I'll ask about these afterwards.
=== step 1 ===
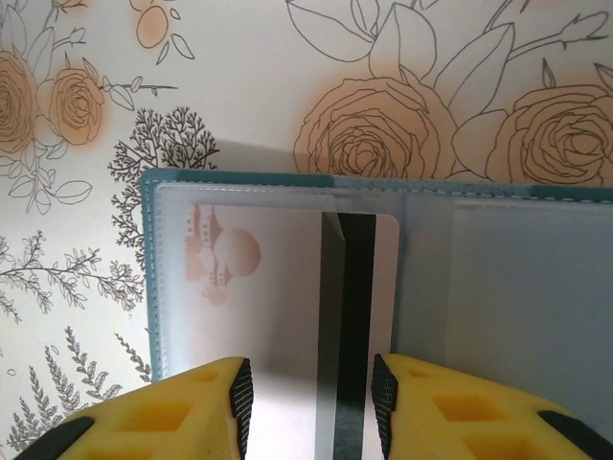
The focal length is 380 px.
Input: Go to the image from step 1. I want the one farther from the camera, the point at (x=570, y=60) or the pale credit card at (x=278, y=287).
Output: The pale credit card at (x=278, y=287).
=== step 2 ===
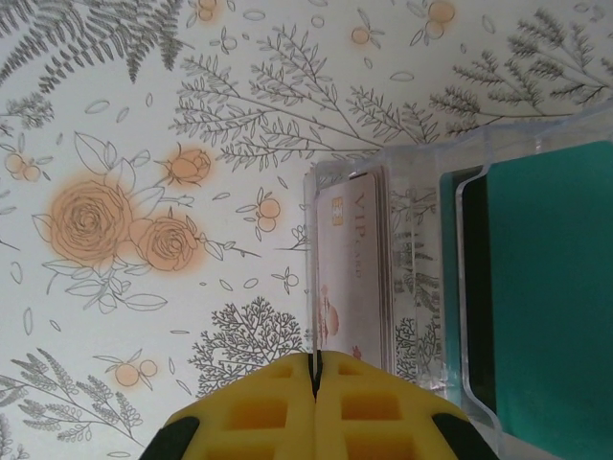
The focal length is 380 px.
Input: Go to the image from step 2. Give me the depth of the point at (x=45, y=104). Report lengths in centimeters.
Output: Maybe 18.5 cm.
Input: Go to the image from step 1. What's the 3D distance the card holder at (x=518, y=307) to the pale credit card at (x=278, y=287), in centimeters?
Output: Roughly 5.4 cm.
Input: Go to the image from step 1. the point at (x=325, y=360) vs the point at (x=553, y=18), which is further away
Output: My answer is the point at (x=325, y=360).
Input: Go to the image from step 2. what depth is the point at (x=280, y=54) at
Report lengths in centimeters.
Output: 18.6 cm from the camera.
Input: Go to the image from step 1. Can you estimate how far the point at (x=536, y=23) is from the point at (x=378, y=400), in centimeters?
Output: Around 9.1 cm.
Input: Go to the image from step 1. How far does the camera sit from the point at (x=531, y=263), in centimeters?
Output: 7.5 cm or so.
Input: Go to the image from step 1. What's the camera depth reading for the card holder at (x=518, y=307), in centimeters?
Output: I'd estimate 7.7 cm.
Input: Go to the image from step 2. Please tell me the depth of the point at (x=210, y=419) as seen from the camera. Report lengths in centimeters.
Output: Depth: 6.2 cm.
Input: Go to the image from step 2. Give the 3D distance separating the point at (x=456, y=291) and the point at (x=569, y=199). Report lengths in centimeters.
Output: Best guess: 4.7 cm.
